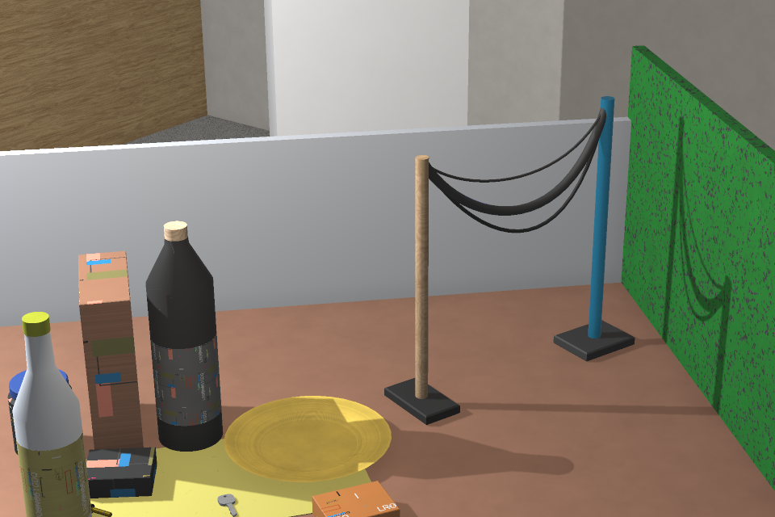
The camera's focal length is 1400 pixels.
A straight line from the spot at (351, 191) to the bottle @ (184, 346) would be 0.52m long.
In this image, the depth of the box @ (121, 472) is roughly 1.78m.
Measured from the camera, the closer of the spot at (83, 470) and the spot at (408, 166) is the spot at (83, 470).
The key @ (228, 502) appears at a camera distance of 1.76m.
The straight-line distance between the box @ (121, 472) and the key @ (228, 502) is 0.14m.
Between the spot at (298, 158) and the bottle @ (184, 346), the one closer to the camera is the bottle @ (184, 346).
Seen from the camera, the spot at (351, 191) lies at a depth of 2.24m.
